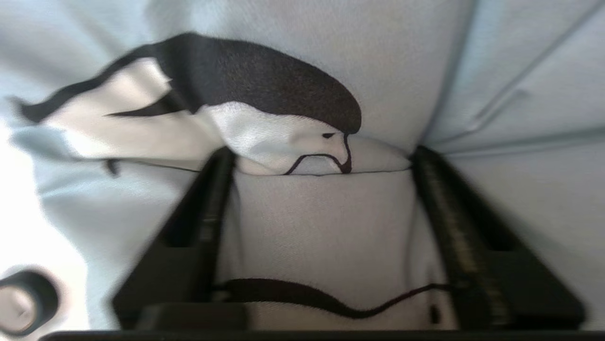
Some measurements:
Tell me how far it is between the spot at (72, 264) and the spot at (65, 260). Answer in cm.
0.7 centimeters
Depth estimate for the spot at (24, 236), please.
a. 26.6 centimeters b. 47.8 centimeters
a.
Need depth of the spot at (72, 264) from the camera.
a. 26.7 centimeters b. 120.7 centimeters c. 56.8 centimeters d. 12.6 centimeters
a.
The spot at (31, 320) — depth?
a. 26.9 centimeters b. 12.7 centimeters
a.
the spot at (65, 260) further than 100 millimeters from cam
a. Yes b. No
a.
